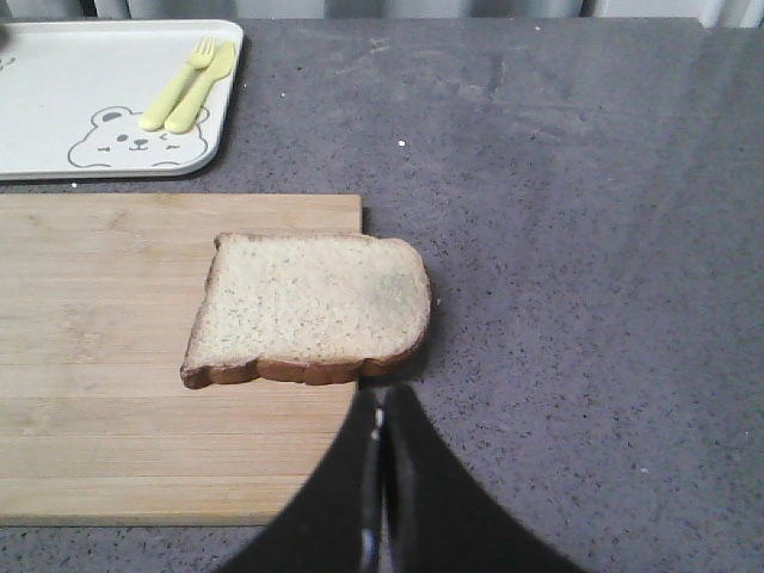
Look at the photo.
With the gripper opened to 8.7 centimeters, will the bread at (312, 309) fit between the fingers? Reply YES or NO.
NO
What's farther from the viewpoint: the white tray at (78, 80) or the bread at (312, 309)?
the white tray
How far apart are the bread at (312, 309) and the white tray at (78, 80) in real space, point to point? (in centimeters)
40.1 centimeters
